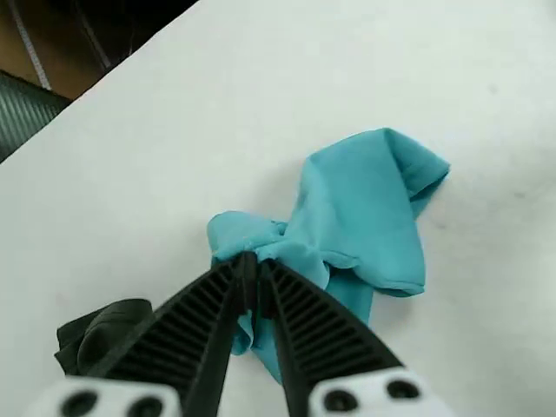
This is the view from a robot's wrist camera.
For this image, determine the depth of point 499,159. 28.0 cm
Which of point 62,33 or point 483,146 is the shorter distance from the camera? point 483,146
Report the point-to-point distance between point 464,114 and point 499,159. 4.2 cm
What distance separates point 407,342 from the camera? 28.2 cm
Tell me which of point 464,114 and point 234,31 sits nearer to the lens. point 464,114
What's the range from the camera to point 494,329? 26.8 cm
